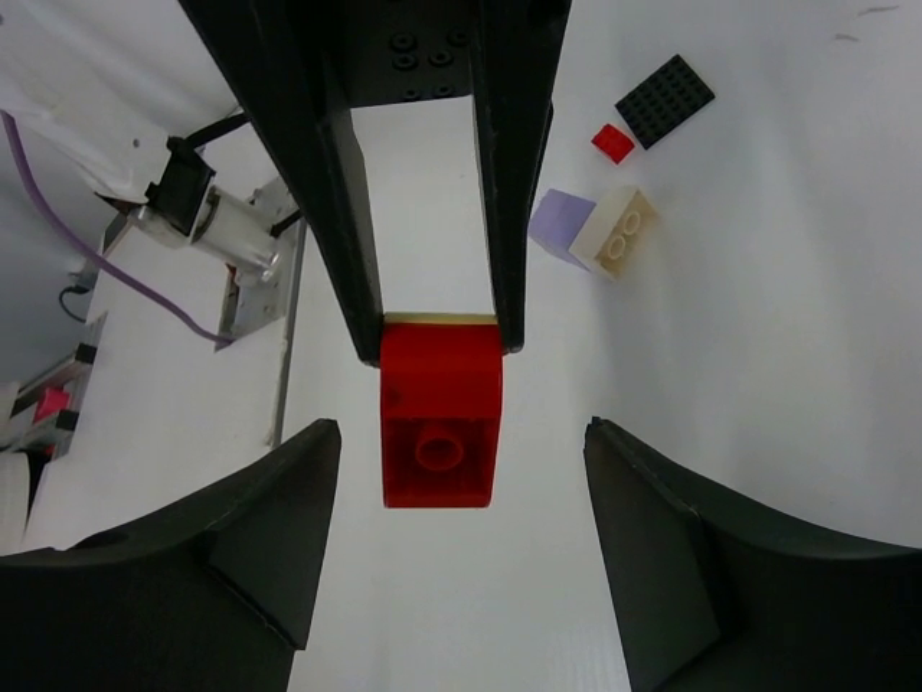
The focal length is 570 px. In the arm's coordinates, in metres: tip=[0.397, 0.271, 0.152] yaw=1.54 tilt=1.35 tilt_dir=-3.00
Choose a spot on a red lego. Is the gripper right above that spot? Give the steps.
Red lego: at (440, 368)
Spot straight below the gripper: (462, 436)
Gap right in the image ≈ 0.003 m
Gap up in the image ≈ 0.014 m
Image right, in the arm's axes = (cos(yaw), sin(yaw)) = (cos(1.54), sin(1.54)) = (0.031, 1.000)
Image up, in the arm's axes = (-sin(yaw), cos(yaw)) = (-1.000, 0.031)
Move = gap right × image right + gap up × image up = 0.003 × (0.031, 1.000) + 0.014 × (-1.000, 0.031) = (-0.014, 0.003) m
New position = tip + move = (0.397, 0.271) + (-0.014, 0.003) = (0.383, 0.274) m
Distance to move = √((-0.014)² + 0.003²) = 0.014 m
Lined up (within 0.02 m)? 0.014 < 0.02, so yes
